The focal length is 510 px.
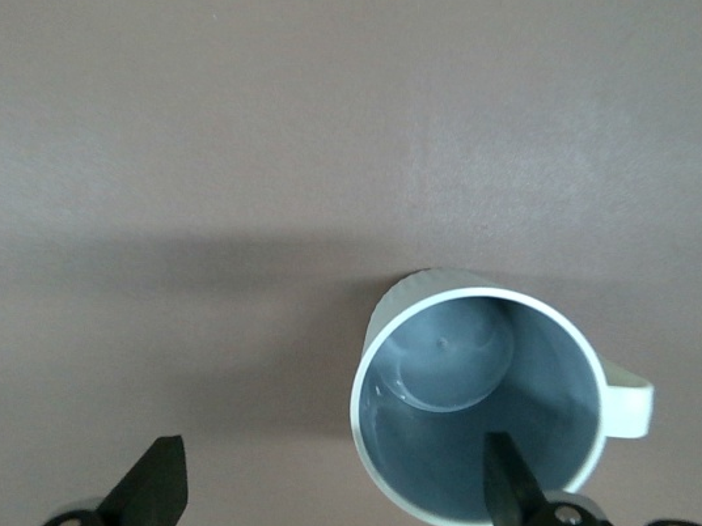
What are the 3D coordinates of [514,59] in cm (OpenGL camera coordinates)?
(7.7, 9.6, -23.6)

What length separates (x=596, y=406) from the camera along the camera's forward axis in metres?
0.16

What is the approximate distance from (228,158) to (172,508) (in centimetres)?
16.1

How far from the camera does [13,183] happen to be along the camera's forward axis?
0.26 m

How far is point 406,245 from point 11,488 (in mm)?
244

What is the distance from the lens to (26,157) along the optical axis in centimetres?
25.7

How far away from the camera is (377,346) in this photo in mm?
149

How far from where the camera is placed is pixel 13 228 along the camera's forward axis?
0.854 ft

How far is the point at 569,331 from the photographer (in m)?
0.16

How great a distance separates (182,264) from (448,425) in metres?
0.15

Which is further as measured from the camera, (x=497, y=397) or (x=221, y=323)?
(x=221, y=323)

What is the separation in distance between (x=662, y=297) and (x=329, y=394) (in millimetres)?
170

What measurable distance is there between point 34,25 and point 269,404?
22.0 centimetres

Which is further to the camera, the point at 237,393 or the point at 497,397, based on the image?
the point at 237,393

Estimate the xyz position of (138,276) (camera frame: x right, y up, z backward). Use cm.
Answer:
(-10.7, -0.7, -25.8)

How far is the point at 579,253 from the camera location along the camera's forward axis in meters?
0.24

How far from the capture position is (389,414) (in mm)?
226

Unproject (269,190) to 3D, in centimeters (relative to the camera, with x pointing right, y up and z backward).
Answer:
(-4.0, 3.6, -24.9)

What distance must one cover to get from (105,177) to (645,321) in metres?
0.28

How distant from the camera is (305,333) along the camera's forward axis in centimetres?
25.4
